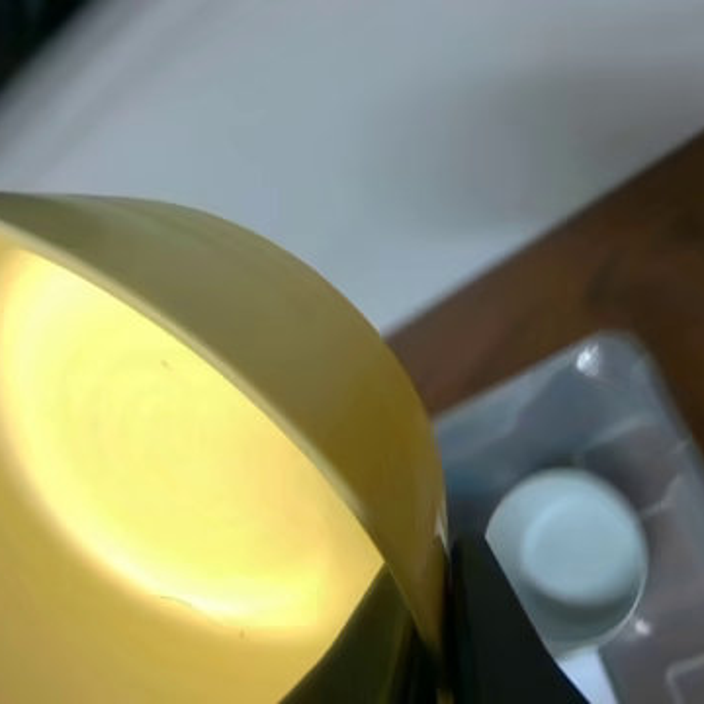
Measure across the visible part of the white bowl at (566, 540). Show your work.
True span ~ 12.6 cm
Edge pixels: (533, 476), (617, 629)
Span in pixels = sqrt((617 - 533)**2 + (629 - 476)**2) = 175 px
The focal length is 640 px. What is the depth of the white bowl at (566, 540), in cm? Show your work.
Distance = focal length * true span / span in pixels = 640 * 12.6 / 175 = 46.1 cm
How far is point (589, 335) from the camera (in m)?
0.556
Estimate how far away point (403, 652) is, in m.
0.060
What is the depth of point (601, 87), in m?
0.448
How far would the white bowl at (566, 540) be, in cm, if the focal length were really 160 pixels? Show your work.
Distance = focal length * true span / span in pixels = 160 * 12.6 / 175 = 11.5 cm
